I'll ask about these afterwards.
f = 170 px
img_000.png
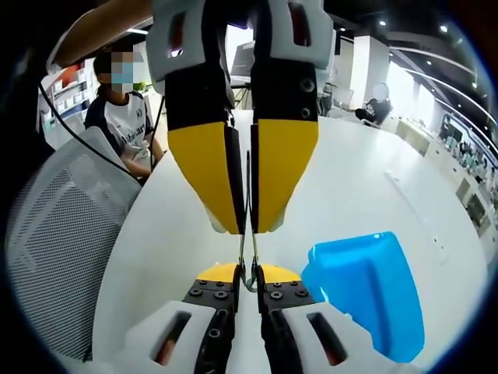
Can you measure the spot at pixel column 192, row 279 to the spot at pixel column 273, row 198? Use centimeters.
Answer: 15.3cm
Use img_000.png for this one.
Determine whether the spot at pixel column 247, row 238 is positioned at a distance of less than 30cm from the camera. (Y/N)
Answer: Y
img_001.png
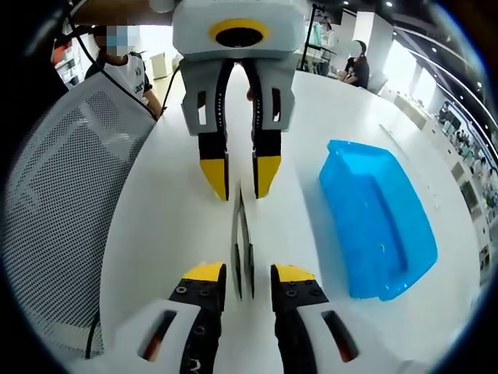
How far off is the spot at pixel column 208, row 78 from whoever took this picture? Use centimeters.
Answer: 9.8cm
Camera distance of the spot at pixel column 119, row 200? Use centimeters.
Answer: 15.6cm
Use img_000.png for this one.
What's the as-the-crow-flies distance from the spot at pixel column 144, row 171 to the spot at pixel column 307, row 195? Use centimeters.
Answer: 68.2cm
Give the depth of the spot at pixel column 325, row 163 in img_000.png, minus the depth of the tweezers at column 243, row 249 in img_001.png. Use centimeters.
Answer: 20.4cm
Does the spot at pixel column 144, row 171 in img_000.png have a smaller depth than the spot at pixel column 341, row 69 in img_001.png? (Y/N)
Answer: Y
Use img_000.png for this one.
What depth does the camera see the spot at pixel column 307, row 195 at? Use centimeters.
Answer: 26.2cm
